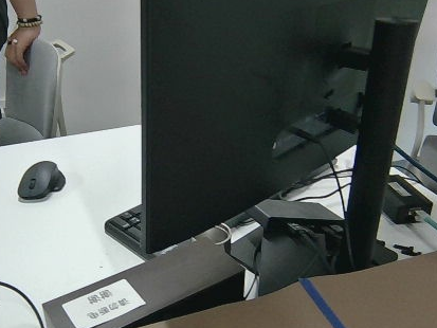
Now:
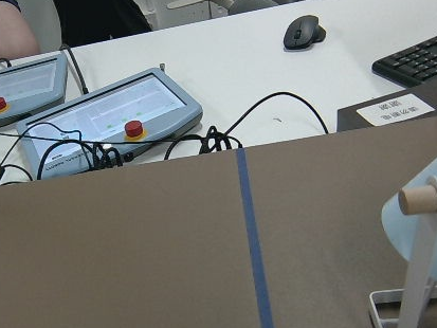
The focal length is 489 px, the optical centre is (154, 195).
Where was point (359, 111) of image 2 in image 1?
[65, 306]
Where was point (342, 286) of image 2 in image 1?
out of view
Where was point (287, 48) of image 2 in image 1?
[21, 198]
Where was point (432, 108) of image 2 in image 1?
[143, 301]
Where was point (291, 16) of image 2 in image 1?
[30, 159]
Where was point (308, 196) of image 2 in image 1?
out of view
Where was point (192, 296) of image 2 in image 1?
out of view
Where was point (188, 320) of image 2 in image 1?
out of view
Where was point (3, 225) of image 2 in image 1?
out of view
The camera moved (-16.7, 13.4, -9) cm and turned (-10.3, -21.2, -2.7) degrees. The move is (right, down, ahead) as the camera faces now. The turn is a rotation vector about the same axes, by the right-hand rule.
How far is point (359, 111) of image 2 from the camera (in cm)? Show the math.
Match in image 1: (65, 306)
Lens distortion: small
Corrected for the turn = (65, 306) rotated by (10.3, 21.2, 2.7) degrees = (245, 215)
Parallax in x = 245 − 359 = -114 px
Pixels from centre = 245 − 154 = 91 px
Depth = (focal length × move right − pixels from centre × move ahead) / parallax = (489 × (-16.7) − 91 × (-9)) / (-114) = (-8166.3 − (-819)) / (-114) = -7347.3 / (-114) = 64.5 cm
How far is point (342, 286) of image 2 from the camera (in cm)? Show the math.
Match in image 1: out of view, so can't triangulate
Depth ≈ 40.5 cm
